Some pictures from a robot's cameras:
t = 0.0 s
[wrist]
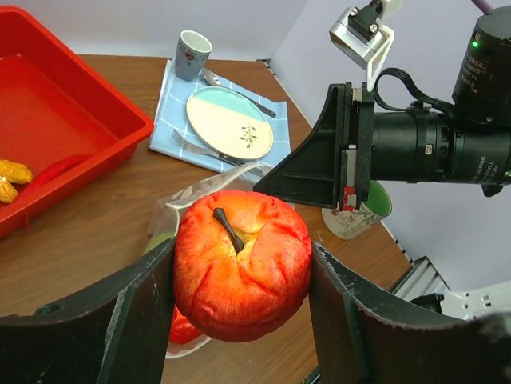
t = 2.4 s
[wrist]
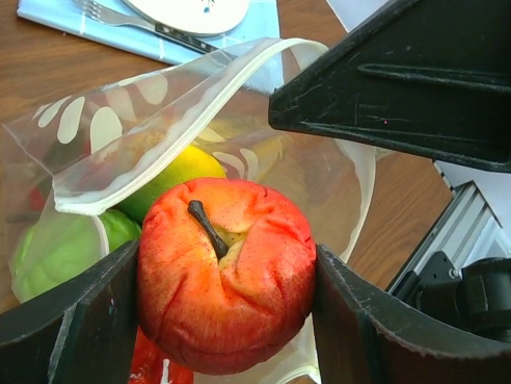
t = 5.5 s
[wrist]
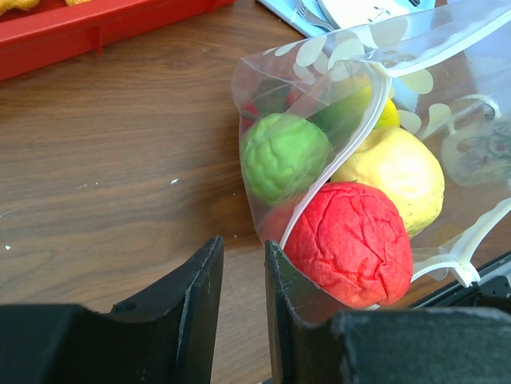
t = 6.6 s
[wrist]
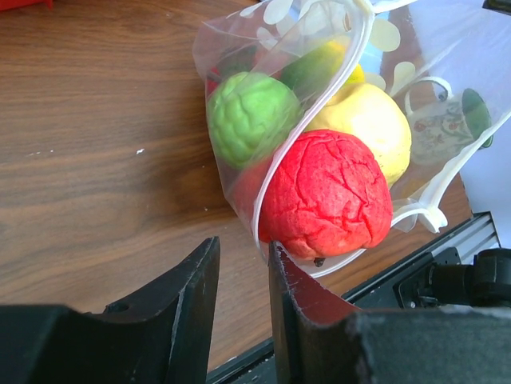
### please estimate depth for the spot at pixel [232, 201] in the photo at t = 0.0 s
5.3 inches

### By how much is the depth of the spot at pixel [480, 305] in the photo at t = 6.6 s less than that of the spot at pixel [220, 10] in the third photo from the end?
3.2 inches

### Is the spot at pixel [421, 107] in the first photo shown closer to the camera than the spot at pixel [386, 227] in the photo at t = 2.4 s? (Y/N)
Y

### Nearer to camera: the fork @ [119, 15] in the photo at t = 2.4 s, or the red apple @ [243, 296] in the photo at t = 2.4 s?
the red apple

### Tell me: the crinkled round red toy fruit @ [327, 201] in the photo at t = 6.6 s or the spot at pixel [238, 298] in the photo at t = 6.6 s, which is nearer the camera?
the crinkled round red toy fruit @ [327, 201] in the photo at t = 6.6 s

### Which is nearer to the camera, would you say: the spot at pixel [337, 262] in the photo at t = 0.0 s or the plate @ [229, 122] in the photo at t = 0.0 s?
the spot at pixel [337, 262] in the photo at t = 0.0 s

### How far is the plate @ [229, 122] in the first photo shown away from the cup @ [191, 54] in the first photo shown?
6.3 inches

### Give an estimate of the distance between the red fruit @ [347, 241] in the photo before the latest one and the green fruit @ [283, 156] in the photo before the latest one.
3.6 inches

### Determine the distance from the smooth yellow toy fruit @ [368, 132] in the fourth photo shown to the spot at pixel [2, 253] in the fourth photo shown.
11.0 inches

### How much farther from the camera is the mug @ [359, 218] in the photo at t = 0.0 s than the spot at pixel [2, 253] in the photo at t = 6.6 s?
15.5 inches

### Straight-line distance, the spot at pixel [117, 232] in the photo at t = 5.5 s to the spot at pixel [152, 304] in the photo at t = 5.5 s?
9.8 inches

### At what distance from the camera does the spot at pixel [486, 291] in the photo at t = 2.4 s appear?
17.1 inches

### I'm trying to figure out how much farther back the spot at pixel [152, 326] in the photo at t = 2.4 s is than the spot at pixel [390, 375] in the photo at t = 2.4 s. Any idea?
1.9 inches

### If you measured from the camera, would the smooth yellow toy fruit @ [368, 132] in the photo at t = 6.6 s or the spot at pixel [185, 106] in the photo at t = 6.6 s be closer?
the smooth yellow toy fruit @ [368, 132] in the photo at t = 6.6 s

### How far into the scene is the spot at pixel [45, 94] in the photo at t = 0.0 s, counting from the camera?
20.0 inches

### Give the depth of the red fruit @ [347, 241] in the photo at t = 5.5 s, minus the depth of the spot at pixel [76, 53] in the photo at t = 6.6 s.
-5.6 inches

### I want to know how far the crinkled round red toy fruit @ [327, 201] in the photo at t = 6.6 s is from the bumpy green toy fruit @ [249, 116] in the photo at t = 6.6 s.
3.3 inches

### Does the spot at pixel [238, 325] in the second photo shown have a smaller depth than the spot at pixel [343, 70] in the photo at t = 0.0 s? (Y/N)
Y

